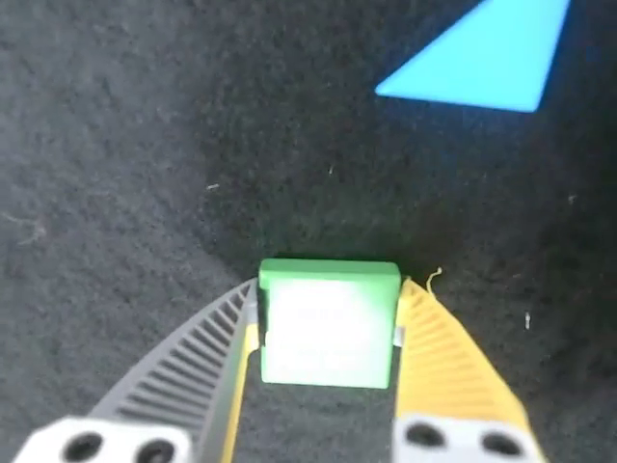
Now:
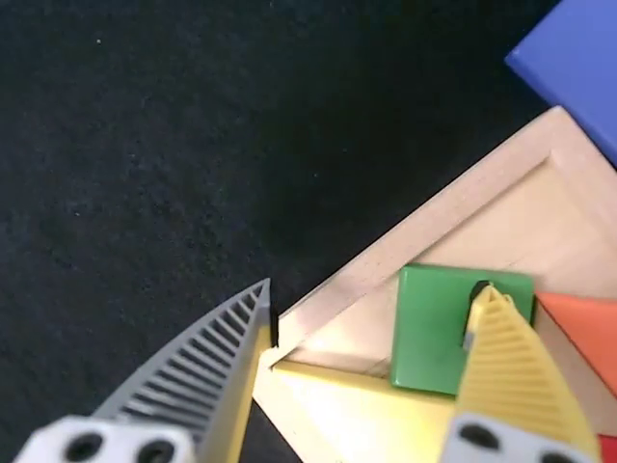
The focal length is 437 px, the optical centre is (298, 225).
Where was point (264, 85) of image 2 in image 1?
out of view
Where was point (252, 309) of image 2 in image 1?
on the gripper
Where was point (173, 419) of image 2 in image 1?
on the gripper
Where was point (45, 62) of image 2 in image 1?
out of view
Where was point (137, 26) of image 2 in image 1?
out of view
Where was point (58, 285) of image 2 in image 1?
out of view
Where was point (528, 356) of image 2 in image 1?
on the gripper
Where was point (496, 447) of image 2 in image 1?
on the gripper
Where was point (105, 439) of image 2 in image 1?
on the gripper
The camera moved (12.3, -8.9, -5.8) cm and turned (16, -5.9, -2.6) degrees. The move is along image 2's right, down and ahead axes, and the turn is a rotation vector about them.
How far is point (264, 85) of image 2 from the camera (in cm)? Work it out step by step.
Match in image 1: out of view, so can't triangulate
Depth ≈ 12.7 cm
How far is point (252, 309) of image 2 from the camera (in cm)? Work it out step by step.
Match in image 1: it moves with the camera, so can't triangulate
Depth ≈ 11.3 cm
